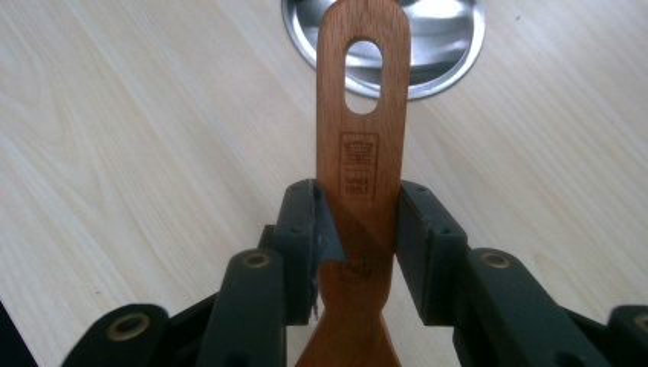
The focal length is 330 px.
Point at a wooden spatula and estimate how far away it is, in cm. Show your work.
Location: (358, 138)
Opposite edges: (320, 182), (400, 185)
Size in pixels = √((400 − 320)² + (185 − 182)²) = 80 px
Actual size ≈ 2.2 cm
Distance from the camera = focal length × actual size ÷ size in pixels = 330 × 2.2 ÷ 80 = 9.1 cm
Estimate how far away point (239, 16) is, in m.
0.222
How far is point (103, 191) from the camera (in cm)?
18.7
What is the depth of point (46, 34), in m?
0.204
